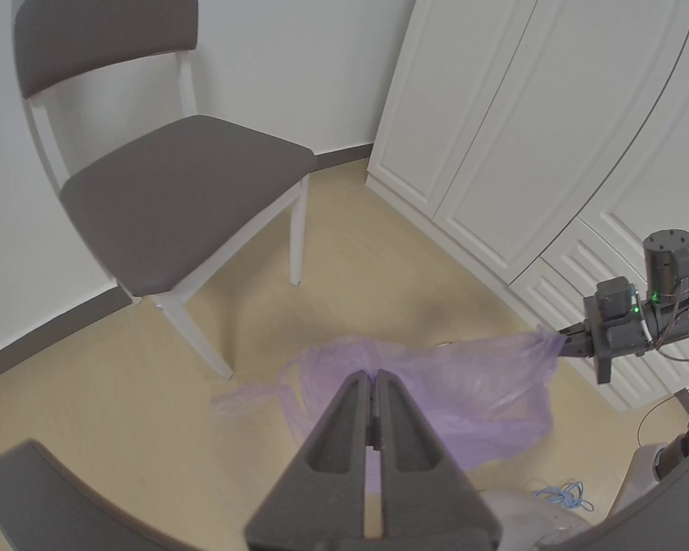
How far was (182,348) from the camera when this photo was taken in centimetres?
60.1

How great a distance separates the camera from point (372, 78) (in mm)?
932

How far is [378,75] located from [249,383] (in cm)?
130.5

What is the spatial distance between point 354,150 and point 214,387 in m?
1.21

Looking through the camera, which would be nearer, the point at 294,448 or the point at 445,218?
the point at 294,448

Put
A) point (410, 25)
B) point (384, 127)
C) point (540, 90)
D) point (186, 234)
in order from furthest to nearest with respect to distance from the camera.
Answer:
point (384, 127), point (410, 25), point (540, 90), point (186, 234)

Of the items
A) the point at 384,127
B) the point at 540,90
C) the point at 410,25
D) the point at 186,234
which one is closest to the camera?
the point at 186,234

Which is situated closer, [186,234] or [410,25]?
[186,234]

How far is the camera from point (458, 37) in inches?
19.88

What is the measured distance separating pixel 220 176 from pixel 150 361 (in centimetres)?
53.8

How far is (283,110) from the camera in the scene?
0.82 meters

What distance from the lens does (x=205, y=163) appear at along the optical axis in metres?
0.36

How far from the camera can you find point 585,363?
68.3cm

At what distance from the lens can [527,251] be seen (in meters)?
0.71

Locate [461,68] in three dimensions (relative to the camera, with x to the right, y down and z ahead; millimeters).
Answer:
(357, -635, 560)

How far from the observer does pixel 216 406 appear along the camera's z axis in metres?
0.54

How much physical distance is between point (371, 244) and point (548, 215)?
62.1cm

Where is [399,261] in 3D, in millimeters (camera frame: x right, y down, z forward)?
(205, -49, 915)

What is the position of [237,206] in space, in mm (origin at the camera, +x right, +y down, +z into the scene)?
(-151, -93, 327)

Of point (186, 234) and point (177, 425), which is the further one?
point (177, 425)

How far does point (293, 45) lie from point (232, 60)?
220 mm

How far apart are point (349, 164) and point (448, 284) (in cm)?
82.3

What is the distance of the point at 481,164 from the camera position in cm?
68.9
